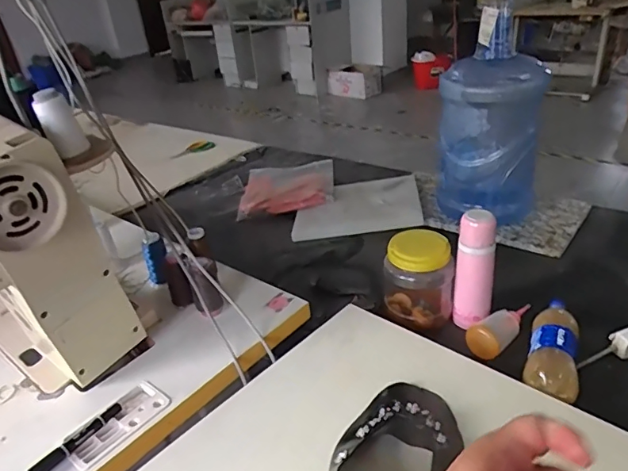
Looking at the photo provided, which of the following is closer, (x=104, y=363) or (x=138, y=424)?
(x=138, y=424)

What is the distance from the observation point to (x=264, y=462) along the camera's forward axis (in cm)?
66.8

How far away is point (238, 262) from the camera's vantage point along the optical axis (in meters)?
1.21

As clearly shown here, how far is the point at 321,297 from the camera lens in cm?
106.8

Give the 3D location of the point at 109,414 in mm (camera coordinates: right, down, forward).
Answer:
(-307, 268, 744)

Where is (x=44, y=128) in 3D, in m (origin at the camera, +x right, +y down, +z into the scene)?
(-0.372, -0.149, 0.690)

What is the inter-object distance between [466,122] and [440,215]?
0.862 feet

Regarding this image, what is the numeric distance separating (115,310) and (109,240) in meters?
0.36

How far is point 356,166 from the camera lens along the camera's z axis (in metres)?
1.62

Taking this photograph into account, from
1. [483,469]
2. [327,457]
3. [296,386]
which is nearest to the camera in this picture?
[483,469]

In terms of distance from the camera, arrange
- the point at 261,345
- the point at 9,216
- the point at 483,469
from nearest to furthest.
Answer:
1. the point at 483,469
2. the point at 9,216
3. the point at 261,345

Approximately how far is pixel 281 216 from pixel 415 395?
0.73 meters

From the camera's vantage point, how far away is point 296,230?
1.28 meters

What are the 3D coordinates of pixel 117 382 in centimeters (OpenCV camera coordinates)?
(-31.7, 23.8, 80.3)

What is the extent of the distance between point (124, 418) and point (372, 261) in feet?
2.16

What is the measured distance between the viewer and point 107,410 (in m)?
0.75

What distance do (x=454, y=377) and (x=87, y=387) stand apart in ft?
1.90

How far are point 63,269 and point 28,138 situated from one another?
0.17 m

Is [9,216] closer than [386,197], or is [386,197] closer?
[9,216]

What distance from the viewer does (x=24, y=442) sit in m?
0.72

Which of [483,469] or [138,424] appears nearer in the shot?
[483,469]

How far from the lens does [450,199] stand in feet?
4.30

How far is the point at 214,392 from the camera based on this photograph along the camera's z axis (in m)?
0.81
